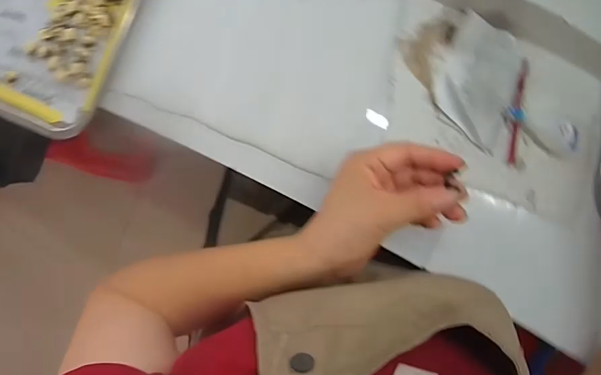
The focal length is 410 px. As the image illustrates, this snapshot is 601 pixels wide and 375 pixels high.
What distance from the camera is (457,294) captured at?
27.3 centimetres

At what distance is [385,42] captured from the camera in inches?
14.16

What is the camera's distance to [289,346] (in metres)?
0.223

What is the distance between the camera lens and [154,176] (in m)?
1.151

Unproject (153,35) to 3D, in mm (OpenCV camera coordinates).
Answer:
(-135, -151, 364)

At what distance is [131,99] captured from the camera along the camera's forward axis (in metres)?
0.371

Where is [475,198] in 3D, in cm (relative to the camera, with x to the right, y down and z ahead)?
(16.6, 0.9, 36.1)

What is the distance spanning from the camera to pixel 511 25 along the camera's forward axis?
1.139 ft

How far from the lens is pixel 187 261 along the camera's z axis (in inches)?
12.05

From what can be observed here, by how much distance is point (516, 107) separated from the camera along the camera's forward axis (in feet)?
1.152

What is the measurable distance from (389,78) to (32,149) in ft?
2.083

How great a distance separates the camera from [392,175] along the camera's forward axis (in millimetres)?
298

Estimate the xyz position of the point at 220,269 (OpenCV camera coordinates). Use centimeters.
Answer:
(-5.9, 6.2, 30.3)
